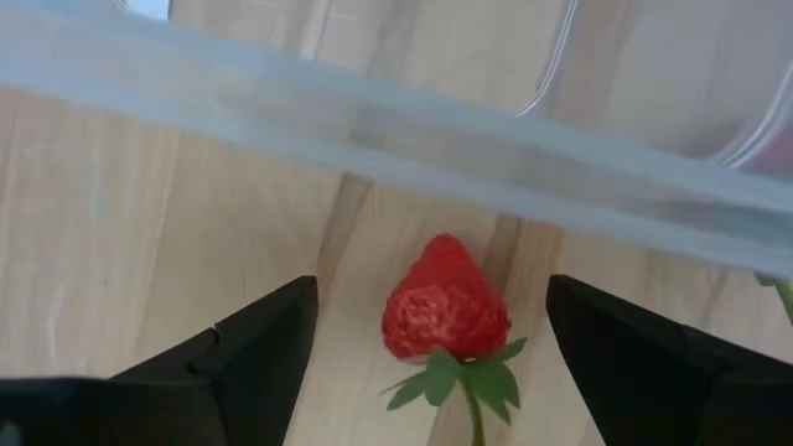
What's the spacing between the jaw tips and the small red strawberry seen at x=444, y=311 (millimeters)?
The straight-line distance between the gripper tips and the small red strawberry seen at x=444, y=311 is 13 millimeters.
